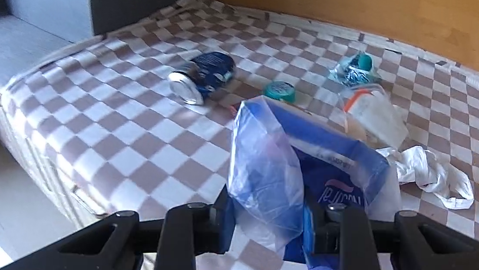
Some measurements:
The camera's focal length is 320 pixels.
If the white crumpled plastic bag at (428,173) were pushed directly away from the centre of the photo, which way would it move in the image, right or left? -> right
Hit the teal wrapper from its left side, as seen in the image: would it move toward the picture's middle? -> no
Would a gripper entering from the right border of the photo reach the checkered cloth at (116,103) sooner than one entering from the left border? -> no
